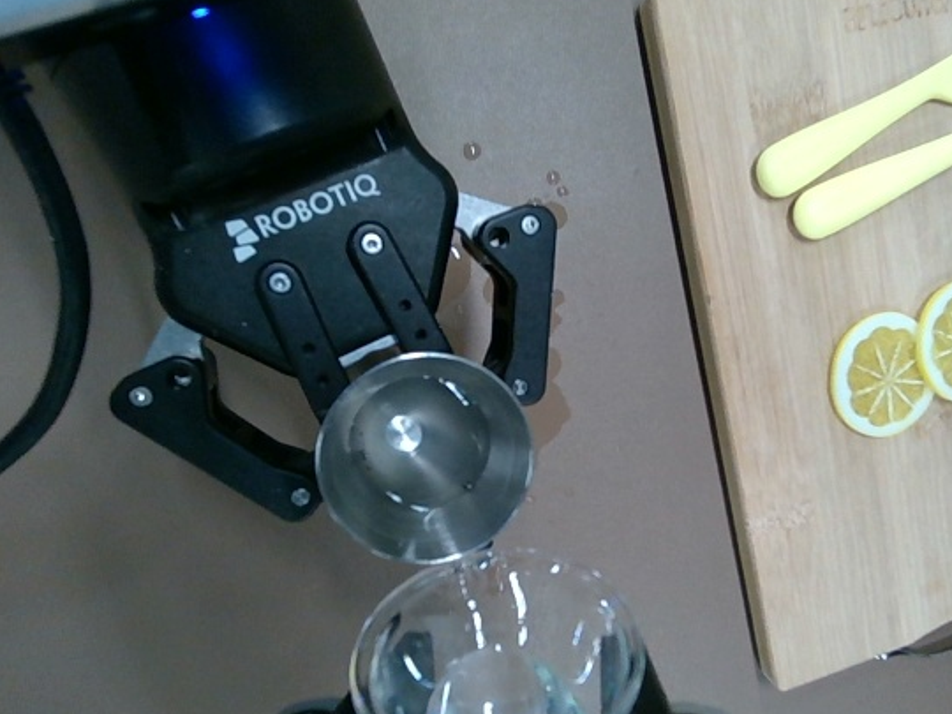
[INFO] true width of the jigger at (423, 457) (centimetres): 4.5
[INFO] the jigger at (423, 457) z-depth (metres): 0.147
